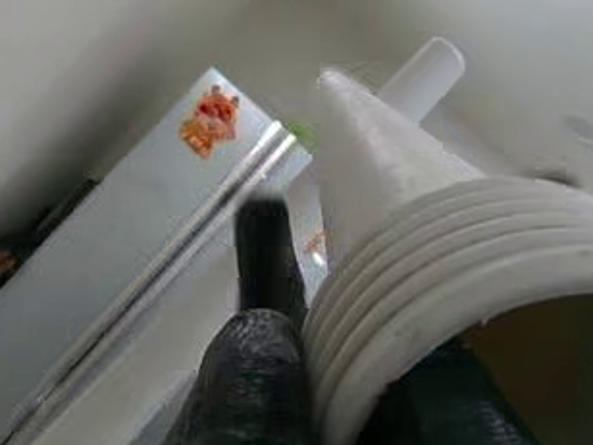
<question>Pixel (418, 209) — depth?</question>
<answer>I'd say 0.078 m.</answer>
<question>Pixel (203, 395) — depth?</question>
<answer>I'd say 0.065 m.</answer>
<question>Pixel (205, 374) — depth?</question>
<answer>I'd say 0.068 m.</answer>
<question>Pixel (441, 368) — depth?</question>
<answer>I'd say 0.063 m.</answer>
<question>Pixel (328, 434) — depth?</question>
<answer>I'd say 0.066 m.</answer>
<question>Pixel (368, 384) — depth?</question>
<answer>I'd say 0.065 m.</answer>
